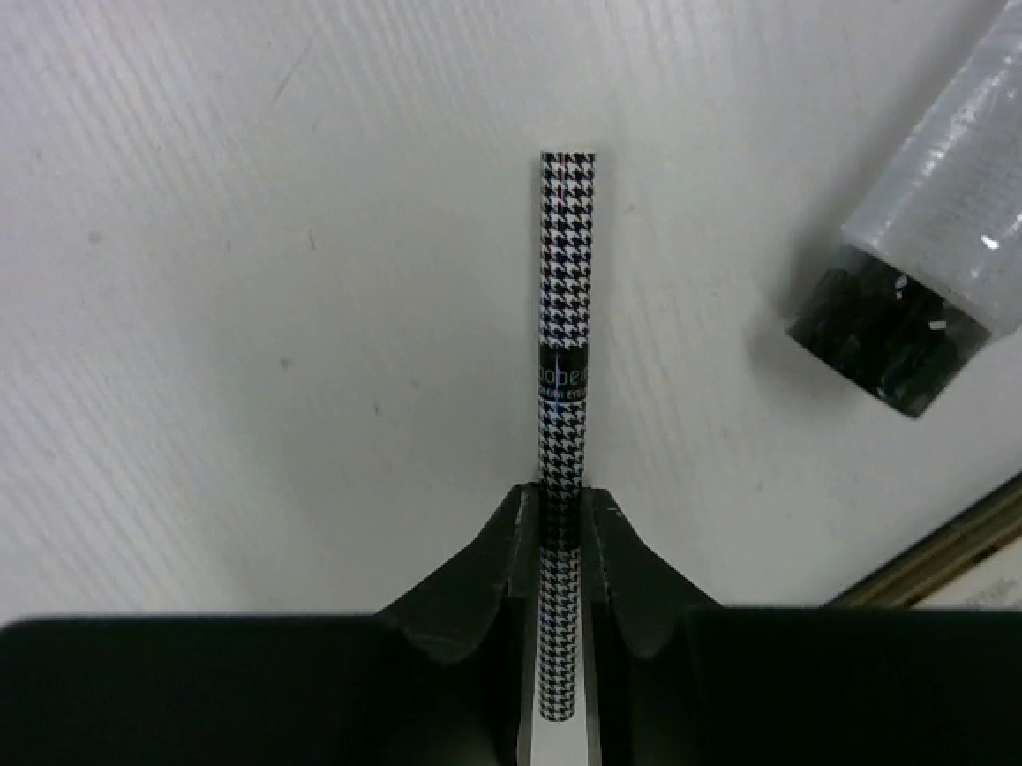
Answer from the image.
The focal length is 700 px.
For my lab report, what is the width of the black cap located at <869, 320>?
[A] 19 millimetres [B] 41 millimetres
[A]
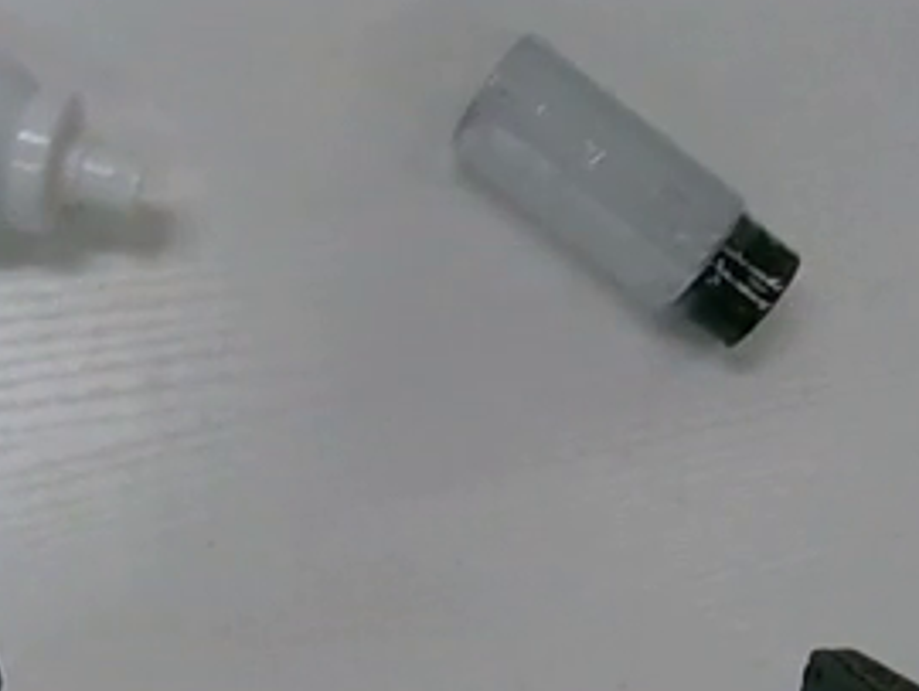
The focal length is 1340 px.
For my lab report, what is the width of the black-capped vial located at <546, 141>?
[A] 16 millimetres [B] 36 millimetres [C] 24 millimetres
[B]
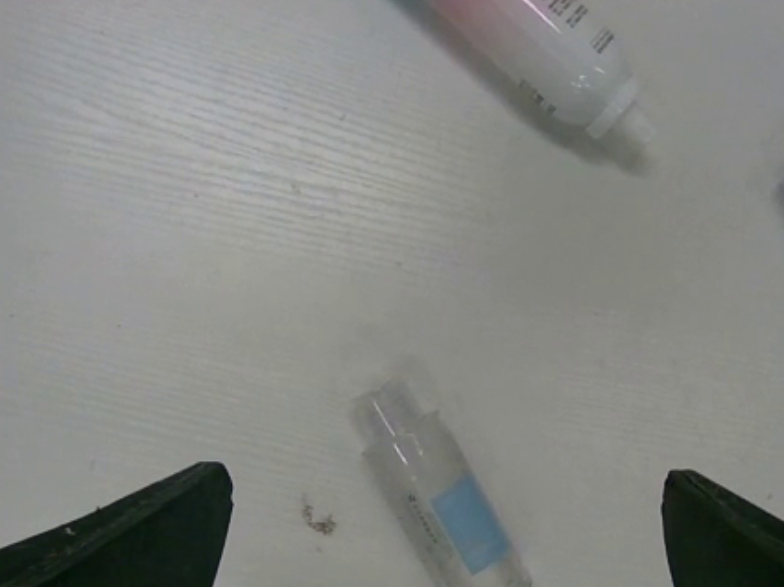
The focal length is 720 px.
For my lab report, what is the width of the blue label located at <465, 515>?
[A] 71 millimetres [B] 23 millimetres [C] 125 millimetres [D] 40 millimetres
[B]
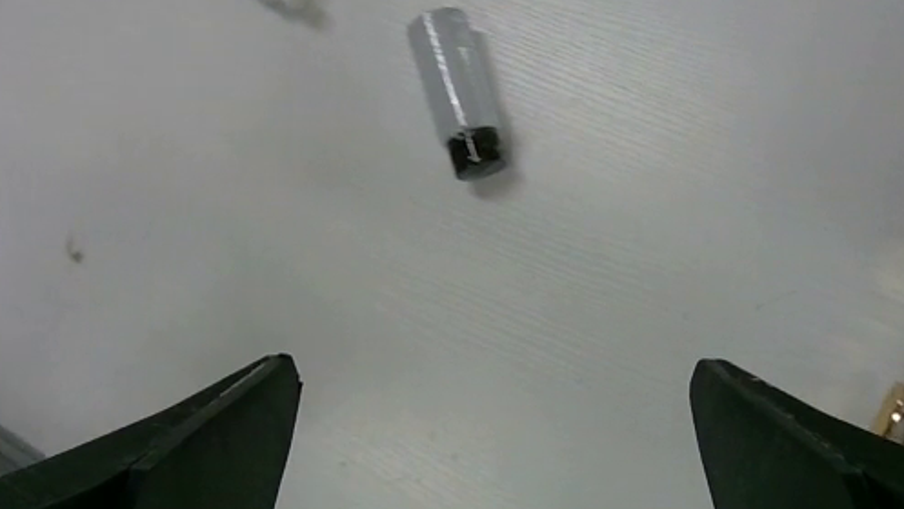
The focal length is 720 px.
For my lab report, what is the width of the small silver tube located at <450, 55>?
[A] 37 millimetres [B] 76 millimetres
[A]
